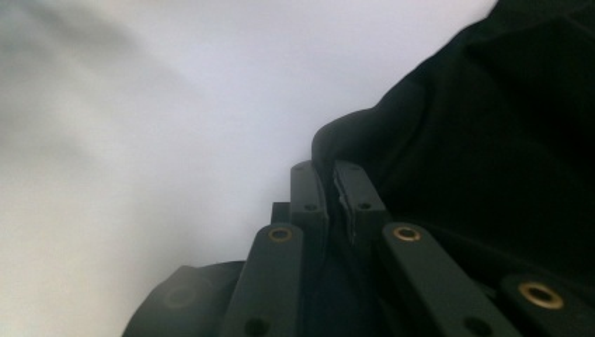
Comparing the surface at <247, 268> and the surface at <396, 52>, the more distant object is the surface at <396, 52>.
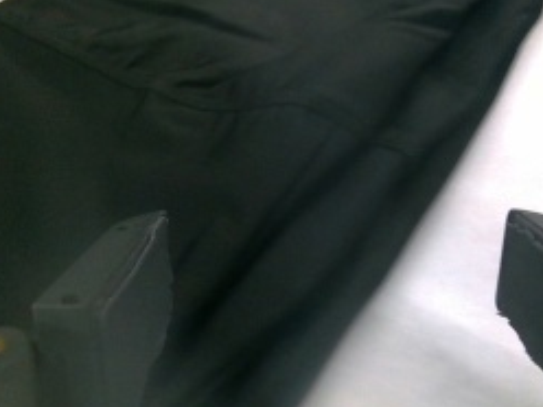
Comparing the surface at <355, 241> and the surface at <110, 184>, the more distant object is the surface at <110, 184>.
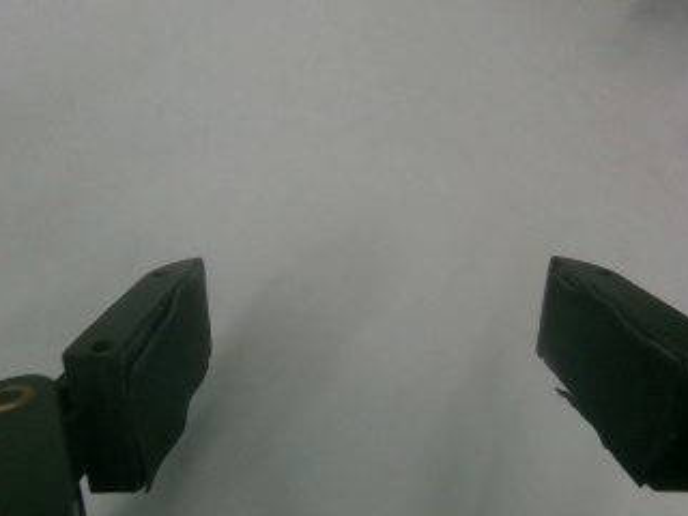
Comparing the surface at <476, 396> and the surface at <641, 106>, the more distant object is the surface at <641, 106>.
